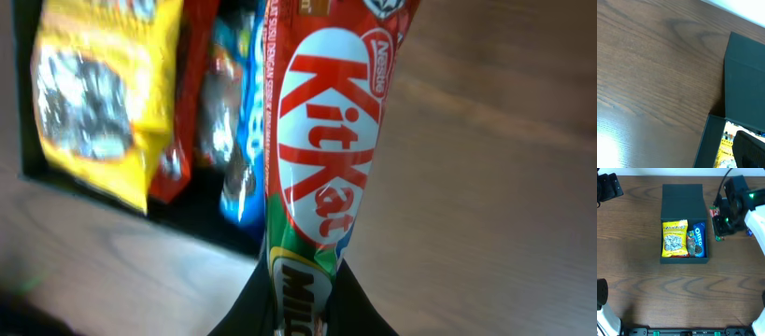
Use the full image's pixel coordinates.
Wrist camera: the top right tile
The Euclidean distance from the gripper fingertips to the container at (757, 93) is 0.381 meters.
